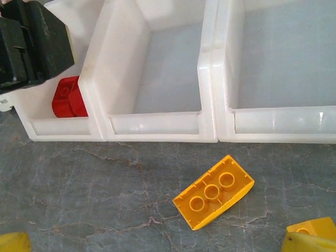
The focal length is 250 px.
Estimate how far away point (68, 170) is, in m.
0.317
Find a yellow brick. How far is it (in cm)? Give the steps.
Location: (214, 191)
Opposite edges: (184, 217), (243, 169)
Apparent span = √((243 − 184)² + (217 − 169)²) = 76 px
Real span ≈ 6.4 cm
Depth = focal length × real span ÷ apparent span = 250 × 6.4 ÷ 76 = 21.1 cm
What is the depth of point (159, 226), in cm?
24.1
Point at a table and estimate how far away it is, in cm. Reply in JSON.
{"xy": [108, 191], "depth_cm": 27.9}
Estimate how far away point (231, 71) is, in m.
0.213
